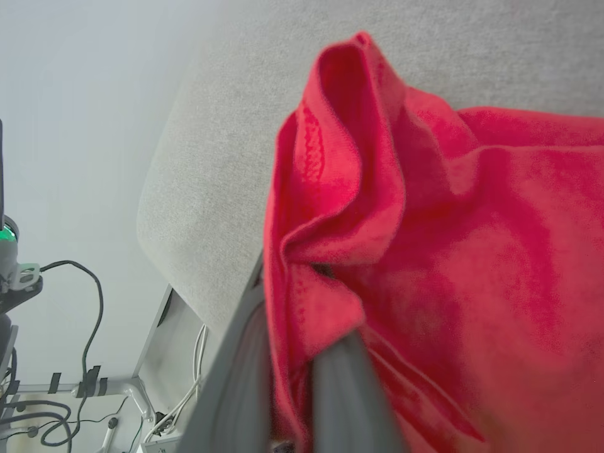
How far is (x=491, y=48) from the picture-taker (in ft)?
0.523

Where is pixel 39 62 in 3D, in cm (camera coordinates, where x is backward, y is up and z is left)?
(-54.6, 31.5, 50.4)

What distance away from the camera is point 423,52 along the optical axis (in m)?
0.186

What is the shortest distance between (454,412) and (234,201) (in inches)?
9.03

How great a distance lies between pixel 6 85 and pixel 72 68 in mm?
133

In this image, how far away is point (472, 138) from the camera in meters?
0.141

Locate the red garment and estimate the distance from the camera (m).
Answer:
(453, 251), 0.133 m

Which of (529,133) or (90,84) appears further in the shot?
(90,84)

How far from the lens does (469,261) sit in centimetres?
13.0

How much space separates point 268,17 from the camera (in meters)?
0.343

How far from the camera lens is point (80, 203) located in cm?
69.5

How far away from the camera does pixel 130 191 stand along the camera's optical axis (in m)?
0.745

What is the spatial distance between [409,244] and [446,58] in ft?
0.376

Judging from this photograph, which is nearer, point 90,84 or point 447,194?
point 447,194

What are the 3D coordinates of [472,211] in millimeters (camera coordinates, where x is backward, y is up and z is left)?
(-133, 7, -72)

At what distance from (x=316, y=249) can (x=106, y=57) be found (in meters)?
0.784

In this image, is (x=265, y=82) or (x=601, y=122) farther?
(x=265, y=82)

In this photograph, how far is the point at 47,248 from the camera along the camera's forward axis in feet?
2.231
